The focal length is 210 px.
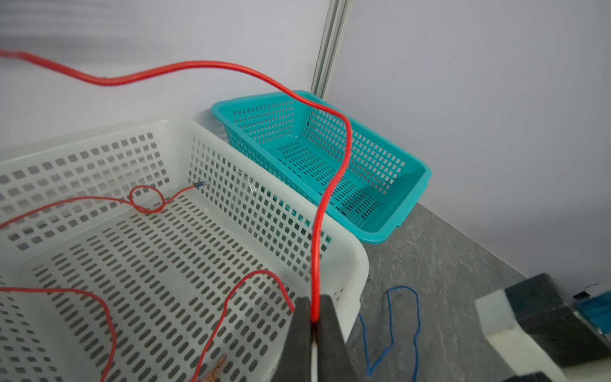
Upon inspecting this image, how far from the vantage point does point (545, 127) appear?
38.0 cm

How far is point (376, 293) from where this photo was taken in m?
0.319

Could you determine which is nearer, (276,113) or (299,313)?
(299,313)

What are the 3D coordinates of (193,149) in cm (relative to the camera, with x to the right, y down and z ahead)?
(-17.5, -5.4, 32.5)

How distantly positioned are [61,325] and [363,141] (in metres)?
0.495

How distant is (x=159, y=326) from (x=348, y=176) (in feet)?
1.322

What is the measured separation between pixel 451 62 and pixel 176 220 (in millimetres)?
563

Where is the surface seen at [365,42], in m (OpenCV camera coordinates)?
(0.133, -0.323, 0.512)

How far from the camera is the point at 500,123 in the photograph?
16.35 inches

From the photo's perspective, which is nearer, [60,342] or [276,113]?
[60,342]

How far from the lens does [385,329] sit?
0.939 ft

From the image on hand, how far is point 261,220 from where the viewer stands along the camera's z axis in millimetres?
299

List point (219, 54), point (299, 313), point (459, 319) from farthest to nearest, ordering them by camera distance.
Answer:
point (219, 54) → point (459, 319) → point (299, 313)

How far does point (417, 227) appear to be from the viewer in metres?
0.444

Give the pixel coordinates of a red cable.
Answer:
[348, 153]

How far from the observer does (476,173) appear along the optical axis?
0.469 metres

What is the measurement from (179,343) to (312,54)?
1.926 ft

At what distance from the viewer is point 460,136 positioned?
46.3 centimetres
